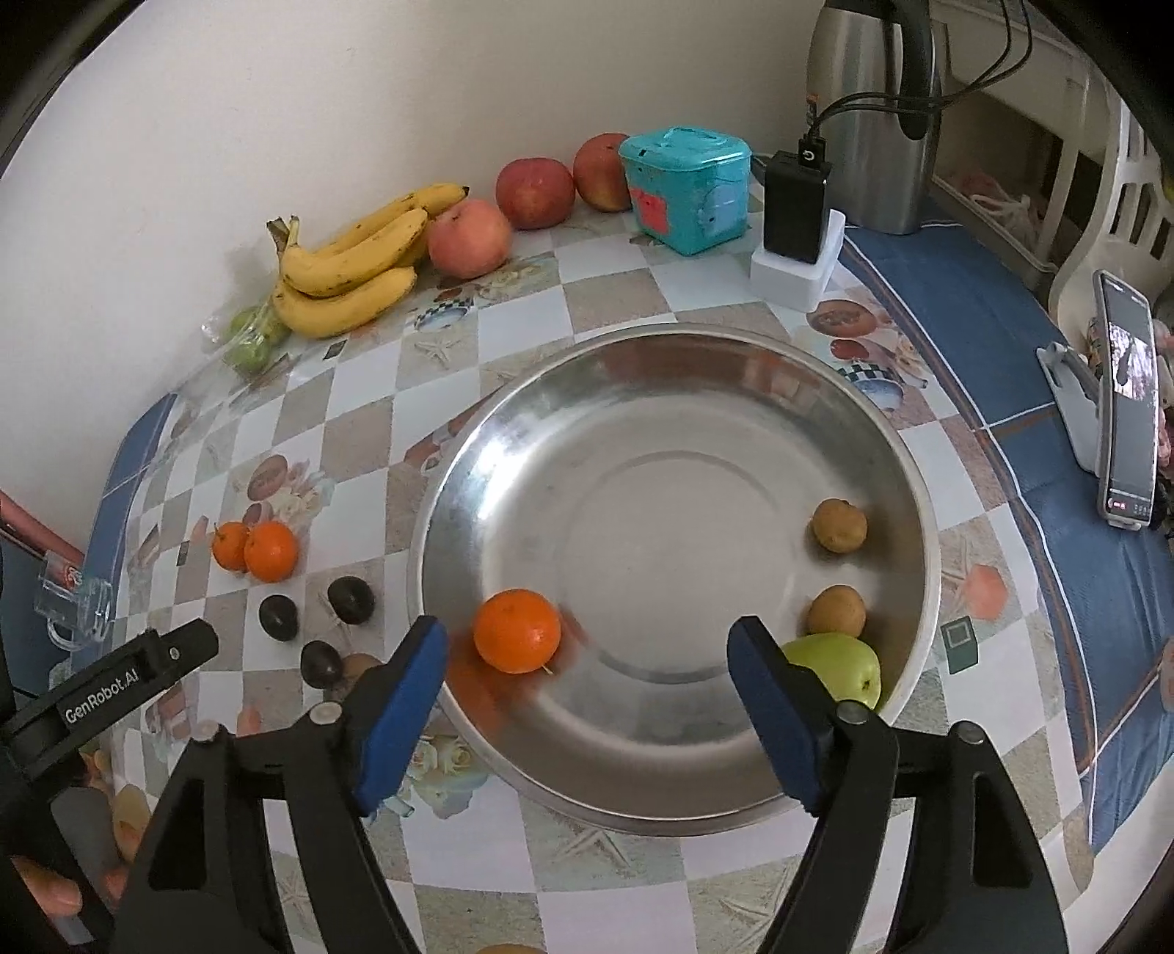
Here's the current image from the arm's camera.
**Question:** Rotate the picture 90 degrees clockwise. Does the small orange at pixel [515, 624] end up above or below the pale green fruit at pixel [845, 664]?
**Answer:** above

**Question:** Would light from a torch held at the small orange at pixel [515, 624] have to travel left or right across the picture to reach the pale green fruit at pixel [845, 664]?
**Answer:** right

